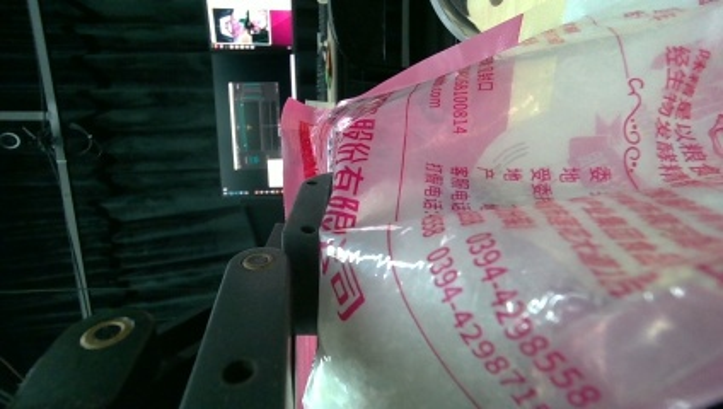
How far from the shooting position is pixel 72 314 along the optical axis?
2316 mm

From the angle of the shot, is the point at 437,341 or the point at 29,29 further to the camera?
the point at 29,29

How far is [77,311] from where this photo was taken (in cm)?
231.3

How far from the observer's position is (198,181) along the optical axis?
86.07 inches

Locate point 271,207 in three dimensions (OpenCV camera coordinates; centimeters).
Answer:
(-48.6, 1.2, 200.9)

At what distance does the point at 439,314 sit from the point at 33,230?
2.88 metres

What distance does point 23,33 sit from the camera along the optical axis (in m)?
1.93

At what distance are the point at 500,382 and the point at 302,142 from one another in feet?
0.42

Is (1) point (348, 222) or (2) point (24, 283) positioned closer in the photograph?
(1) point (348, 222)

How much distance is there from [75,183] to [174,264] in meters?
0.73

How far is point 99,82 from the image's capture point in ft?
6.65

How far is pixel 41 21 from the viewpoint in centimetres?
193.8

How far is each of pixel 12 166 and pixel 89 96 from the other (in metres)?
0.60

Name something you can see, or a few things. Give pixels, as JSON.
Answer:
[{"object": "bag", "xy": [531, 239]}]

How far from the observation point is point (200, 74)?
205.6 centimetres

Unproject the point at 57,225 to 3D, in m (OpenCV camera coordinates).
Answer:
(-1.810, 0.124, 2.181)

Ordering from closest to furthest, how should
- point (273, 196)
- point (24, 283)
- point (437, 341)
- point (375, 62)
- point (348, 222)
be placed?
point (437, 341), point (348, 222), point (375, 62), point (273, 196), point (24, 283)

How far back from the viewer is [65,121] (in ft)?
6.75
